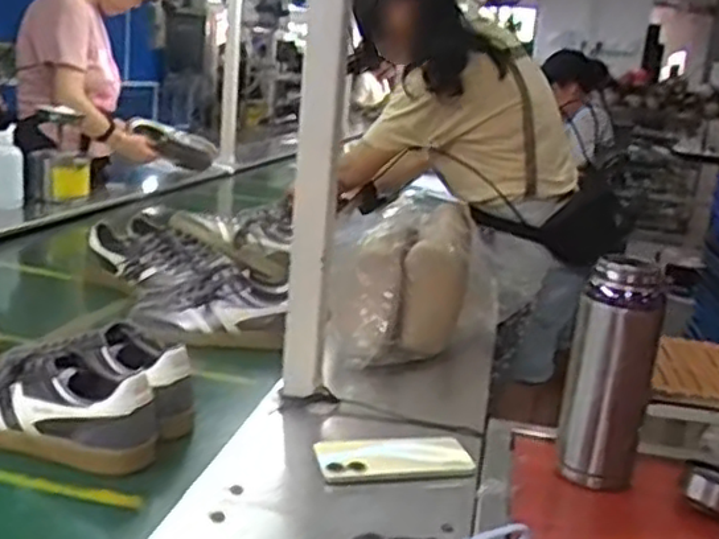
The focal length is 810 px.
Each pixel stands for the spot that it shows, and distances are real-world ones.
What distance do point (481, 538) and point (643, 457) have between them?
268 mm

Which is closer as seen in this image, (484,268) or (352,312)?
(352,312)

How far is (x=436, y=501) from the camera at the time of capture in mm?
781

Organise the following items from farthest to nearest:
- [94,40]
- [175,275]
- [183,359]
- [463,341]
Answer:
1. [94,40]
2. [175,275]
3. [463,341]
4. [183,359]

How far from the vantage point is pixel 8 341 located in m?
1.198

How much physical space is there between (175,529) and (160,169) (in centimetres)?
206.5

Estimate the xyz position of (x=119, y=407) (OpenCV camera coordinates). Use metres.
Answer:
(-0.248, 0.143, 0.848)

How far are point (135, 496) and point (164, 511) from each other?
62mm

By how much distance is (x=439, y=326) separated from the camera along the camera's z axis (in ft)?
3.955

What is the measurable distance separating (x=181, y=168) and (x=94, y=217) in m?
0.475

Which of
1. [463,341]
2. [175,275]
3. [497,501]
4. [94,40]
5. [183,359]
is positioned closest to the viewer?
[497,501]

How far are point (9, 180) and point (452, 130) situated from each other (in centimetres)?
108.3

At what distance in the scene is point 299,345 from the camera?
38.94 inches

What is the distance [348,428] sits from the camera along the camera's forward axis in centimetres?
93.7

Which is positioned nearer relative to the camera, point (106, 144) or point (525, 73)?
point (525, 73)

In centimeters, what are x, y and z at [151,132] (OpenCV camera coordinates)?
(-66.4, -43.7, 261.5)

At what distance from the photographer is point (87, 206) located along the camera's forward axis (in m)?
2.212

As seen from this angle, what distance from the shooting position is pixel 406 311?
1175mm

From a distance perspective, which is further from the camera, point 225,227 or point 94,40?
point 94,40

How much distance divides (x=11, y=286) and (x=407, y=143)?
1031 millimetres

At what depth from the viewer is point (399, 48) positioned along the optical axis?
164.8 centimetres

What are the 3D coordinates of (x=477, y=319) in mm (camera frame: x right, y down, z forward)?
(204, 85, 1388)

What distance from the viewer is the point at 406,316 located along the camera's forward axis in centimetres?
117.6
